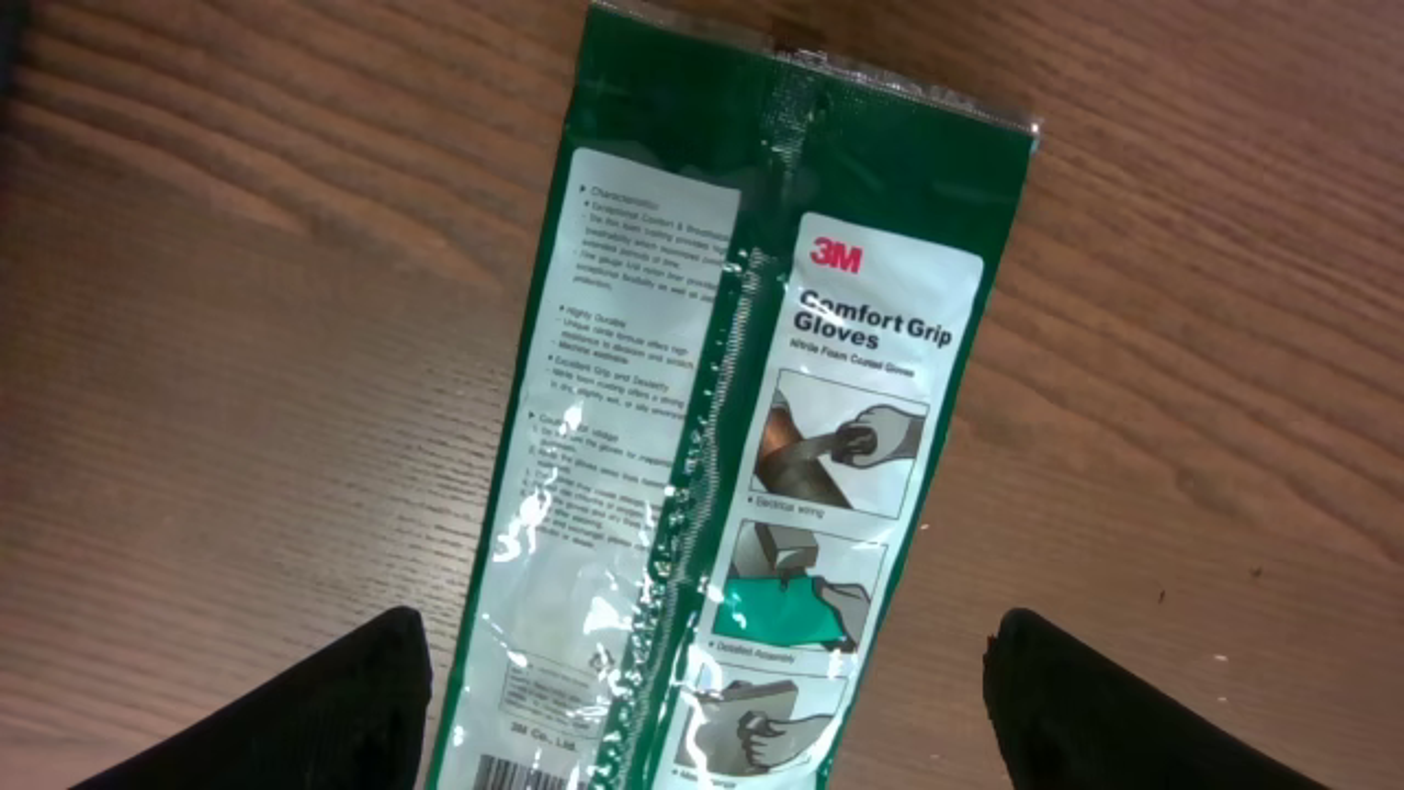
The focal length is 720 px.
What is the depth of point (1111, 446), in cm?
24.9
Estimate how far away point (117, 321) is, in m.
0.211
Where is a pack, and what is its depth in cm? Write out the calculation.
Position in the image: (786, 187)
Endpoints: (513, 391), (928, 481)
Size in pixels = √((928 - 513)² + (481 - 391)²) = 425 px
Physical size ≈ 13.4 cm
Distance from the camera = focal length · physical size / size in pixels = 720 · 13.4 / 425 = 22.7 cm
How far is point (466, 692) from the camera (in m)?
0.233
